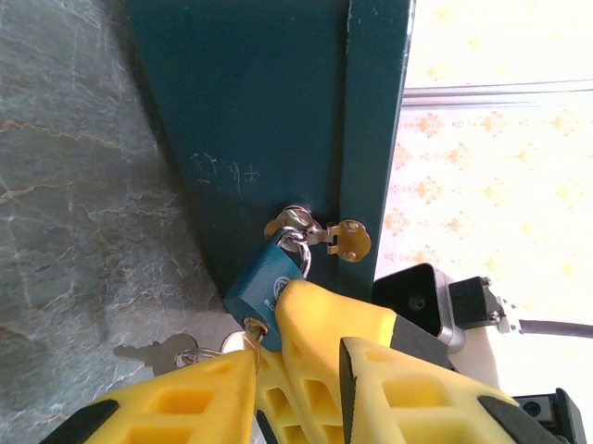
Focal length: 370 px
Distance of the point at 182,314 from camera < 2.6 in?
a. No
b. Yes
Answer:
a.
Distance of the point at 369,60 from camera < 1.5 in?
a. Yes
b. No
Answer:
b.
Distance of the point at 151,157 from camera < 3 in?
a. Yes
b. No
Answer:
b.
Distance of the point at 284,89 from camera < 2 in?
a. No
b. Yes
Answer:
a.
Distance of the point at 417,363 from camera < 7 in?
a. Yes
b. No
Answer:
a.
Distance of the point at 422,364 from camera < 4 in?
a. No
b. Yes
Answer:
b.
